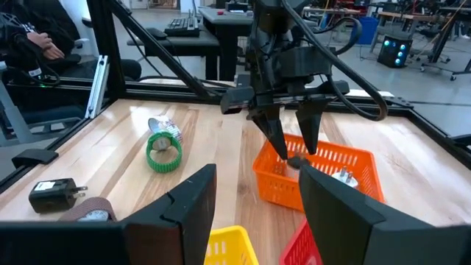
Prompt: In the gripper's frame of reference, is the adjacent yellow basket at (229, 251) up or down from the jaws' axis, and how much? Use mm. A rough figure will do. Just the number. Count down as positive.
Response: 130

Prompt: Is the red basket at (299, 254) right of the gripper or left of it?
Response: right

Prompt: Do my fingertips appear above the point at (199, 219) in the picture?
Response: yes

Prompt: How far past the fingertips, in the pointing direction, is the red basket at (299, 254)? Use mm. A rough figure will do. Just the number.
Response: 75

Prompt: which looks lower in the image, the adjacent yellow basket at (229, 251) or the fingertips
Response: the adjacent yellow basket at (229, 251)

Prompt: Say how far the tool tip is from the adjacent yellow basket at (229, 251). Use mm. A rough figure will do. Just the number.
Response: 153

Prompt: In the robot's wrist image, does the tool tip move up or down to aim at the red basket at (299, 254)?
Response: down

